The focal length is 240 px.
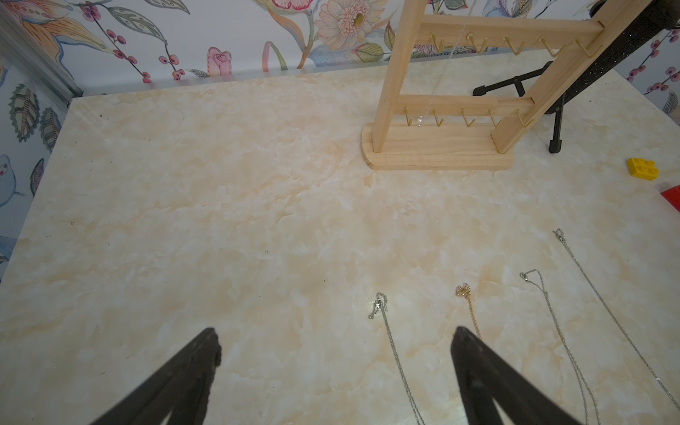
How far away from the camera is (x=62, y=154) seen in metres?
0.36

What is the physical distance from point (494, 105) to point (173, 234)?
0.46m

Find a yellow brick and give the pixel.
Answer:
[642,168]

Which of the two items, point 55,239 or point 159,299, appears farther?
point 55,239

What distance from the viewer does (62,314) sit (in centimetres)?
26.8

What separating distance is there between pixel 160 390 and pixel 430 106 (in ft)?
1.16

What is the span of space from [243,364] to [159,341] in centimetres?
9.6

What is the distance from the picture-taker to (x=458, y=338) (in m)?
0.09

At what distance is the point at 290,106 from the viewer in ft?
1.42

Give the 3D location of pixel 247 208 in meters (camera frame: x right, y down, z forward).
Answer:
(-0.127, 0.002, 0.338)

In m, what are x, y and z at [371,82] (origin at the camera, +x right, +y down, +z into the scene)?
(0.069, -0.231, 0.473)

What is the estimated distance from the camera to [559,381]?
0.26 metres

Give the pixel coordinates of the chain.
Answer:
[438, 82]

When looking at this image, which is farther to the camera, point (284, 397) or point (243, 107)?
point (243, 107)

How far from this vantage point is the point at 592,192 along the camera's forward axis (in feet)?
1.25

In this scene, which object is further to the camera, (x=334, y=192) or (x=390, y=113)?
(x=334, y=192)

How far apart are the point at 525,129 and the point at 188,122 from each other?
53.0 cm

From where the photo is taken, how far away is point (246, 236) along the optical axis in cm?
31.9

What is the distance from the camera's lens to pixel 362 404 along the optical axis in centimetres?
24.5
